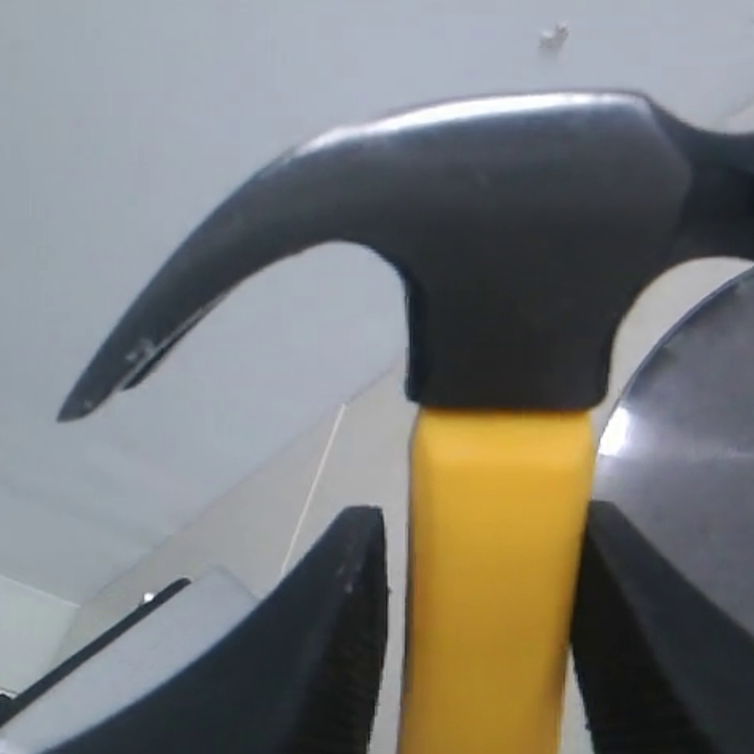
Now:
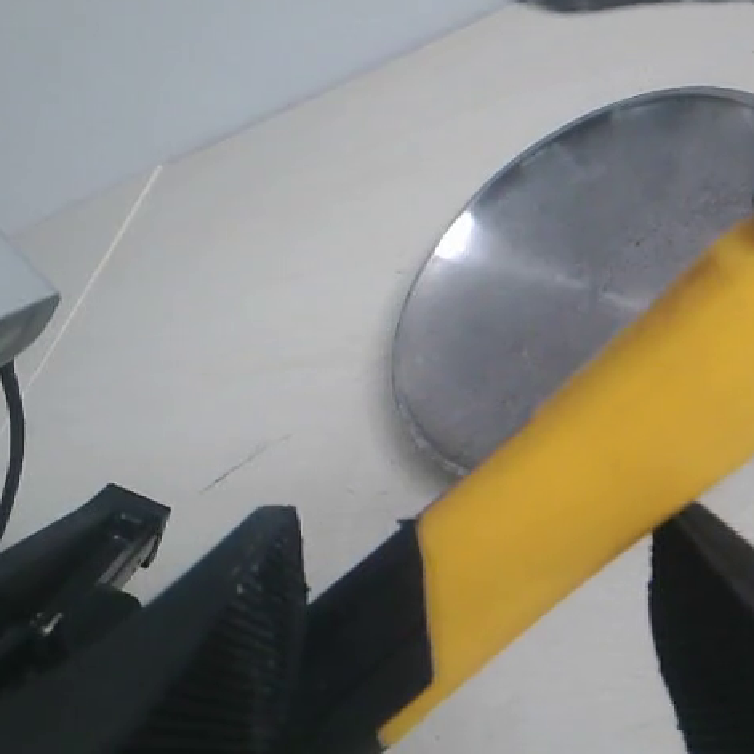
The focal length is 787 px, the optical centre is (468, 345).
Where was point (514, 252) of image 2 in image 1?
[678, 434]
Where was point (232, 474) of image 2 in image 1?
hidden
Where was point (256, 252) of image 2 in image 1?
hidden
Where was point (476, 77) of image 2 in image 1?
hidden
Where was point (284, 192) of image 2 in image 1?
hidden
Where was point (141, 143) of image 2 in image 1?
[325, 394]
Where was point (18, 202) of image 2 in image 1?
[231, 467]
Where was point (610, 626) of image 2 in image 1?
out of view
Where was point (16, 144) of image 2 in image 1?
[225, 419]
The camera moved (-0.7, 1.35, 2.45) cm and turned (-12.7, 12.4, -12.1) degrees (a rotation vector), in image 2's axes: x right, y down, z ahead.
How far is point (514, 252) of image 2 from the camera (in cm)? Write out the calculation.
Match in image 1: (678, 434)
Lens distortion: small
With the camera's turn undone = (678, 434) rotated by (12.7, -12.4, 12.1) degrees = (499, 282)
Parallax in y = 282 − 252 = 30 px
Pixels from centre = 282 − 345 = -63 px
Depth = (focal length × move down − pixels from centre × move ahead) / parallax = (787 × 1.35 − (-63) × 2.45) / 30 = (1062.45 − (-154.35)) / 30 = 1216.8 / 30 = 40.6 cm
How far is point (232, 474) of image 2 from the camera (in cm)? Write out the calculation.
Match in image 1: hidden, so can't triangulate
Depth ≈ 44.7 cm
